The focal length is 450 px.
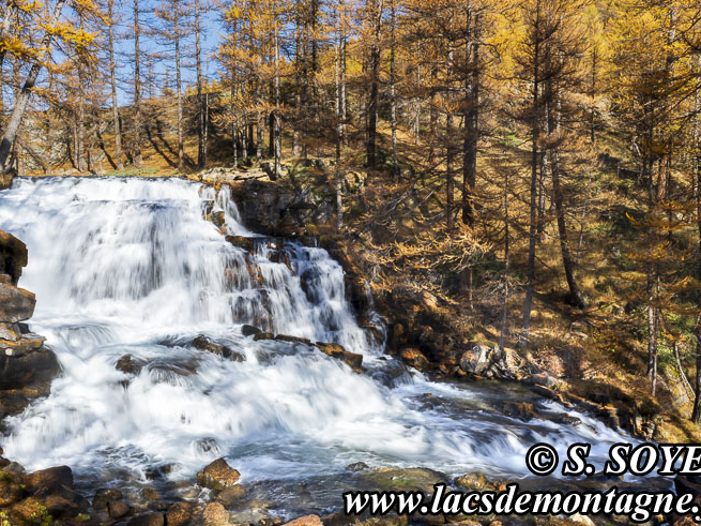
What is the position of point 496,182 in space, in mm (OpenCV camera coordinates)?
(4304, -2375, 13474)

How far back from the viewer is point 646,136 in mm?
11942

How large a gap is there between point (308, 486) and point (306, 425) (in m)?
2.72

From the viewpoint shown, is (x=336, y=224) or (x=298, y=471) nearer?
(x=298, y=471)

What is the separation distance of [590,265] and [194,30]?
27773 mm

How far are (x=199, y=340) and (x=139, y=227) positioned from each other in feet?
21.5

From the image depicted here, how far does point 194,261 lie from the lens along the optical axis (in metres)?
15.1

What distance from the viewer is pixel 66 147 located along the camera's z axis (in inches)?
1271

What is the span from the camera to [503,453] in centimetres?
907

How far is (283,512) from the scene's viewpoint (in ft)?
20.7

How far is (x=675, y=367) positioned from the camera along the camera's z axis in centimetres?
1369

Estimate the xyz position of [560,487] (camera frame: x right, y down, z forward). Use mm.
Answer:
(3618, 3882, 7869)

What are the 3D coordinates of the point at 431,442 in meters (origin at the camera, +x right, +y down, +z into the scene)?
(1.65, 3.66, 9.25)

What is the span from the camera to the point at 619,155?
2657 cm

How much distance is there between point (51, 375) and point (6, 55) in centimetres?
1055

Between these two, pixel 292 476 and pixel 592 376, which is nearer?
pixel 292 476

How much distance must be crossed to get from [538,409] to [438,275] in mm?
7072

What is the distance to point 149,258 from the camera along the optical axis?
14.8 m

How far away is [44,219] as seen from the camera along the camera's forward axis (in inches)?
605

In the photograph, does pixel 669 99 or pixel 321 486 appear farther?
pixel 669 99

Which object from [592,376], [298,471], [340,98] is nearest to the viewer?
[298,471]

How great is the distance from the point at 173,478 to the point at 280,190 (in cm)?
1458

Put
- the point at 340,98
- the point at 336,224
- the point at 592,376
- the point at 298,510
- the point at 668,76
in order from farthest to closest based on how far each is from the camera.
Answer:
the point at 340,98 → the point at 336,224 → the point at 592,376 → the point at 668,76 → the point at 298,510
